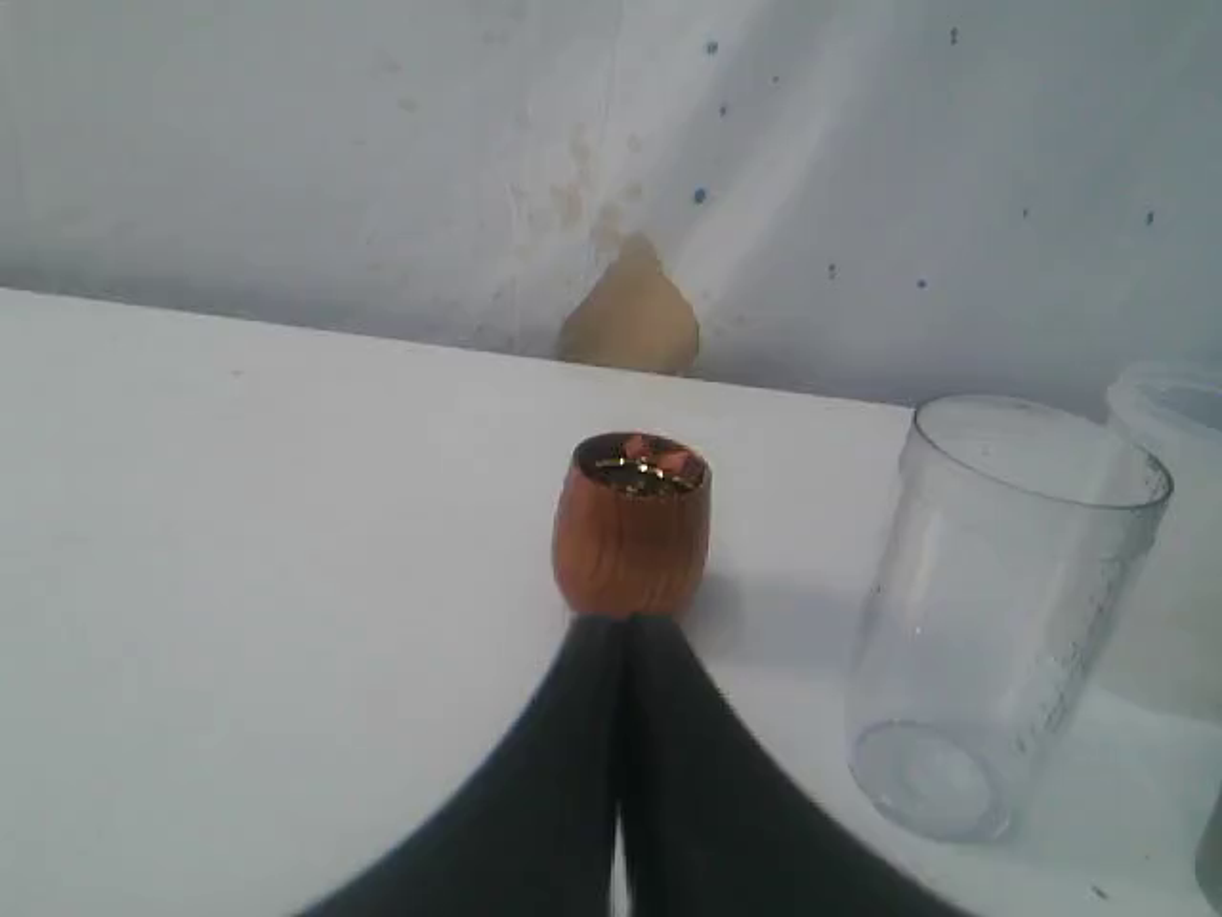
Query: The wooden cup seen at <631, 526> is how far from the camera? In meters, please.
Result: approximately 0.405 m
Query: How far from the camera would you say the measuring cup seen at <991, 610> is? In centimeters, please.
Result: approximately 30.6 cm
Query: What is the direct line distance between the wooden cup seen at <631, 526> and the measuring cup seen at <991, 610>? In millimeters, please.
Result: approximately 152 mm
